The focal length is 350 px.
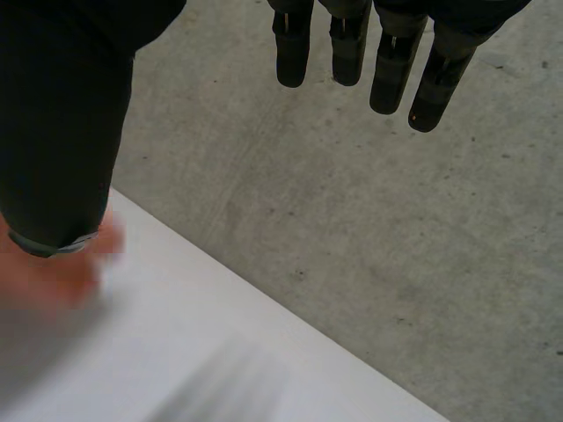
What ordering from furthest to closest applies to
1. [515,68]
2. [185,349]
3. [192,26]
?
[192,26] > [515,68] > [185,349]

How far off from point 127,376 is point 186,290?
8.08 inches

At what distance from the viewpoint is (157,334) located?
0.426 meters

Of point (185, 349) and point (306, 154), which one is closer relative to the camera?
point (185, 349)

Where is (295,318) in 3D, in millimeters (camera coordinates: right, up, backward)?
(32, -214, -672)

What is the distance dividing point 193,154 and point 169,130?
0.250 ft

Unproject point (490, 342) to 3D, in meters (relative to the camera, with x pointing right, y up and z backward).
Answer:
(0.368, -0.233, -0.595)

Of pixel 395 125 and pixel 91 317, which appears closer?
pixel 91 317

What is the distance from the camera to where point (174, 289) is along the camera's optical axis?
0.535 metres

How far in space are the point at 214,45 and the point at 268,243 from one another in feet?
1.367

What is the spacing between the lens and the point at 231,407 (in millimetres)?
384

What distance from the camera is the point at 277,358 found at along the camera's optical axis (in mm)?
517

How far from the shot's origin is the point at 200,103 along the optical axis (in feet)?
2.347

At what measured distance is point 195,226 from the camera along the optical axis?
73.6cm

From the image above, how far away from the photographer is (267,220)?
692 millimetres

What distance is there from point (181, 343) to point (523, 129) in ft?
2.021

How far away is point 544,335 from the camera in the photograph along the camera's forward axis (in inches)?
22.54

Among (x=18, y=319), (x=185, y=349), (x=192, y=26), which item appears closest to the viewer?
(x=18, y=319)

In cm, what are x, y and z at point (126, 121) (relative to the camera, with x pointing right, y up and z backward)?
(-33.8, 19.2, -76.7)

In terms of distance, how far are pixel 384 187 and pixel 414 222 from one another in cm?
8.2

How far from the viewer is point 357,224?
64.5cm

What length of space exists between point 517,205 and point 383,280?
0.255 metres

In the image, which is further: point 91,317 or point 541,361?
point 541,361
